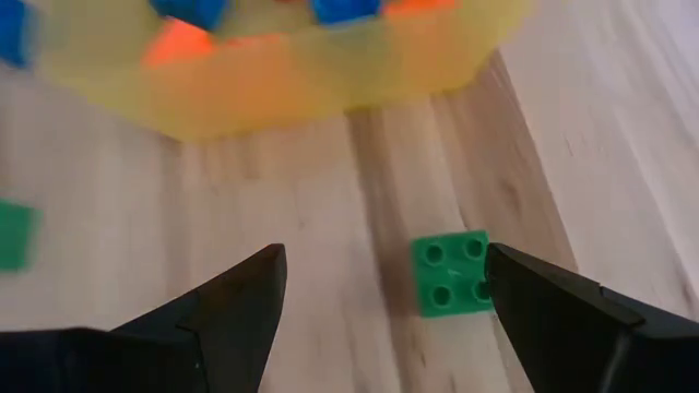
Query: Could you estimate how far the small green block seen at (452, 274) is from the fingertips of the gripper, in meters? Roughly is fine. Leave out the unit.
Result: 0.05
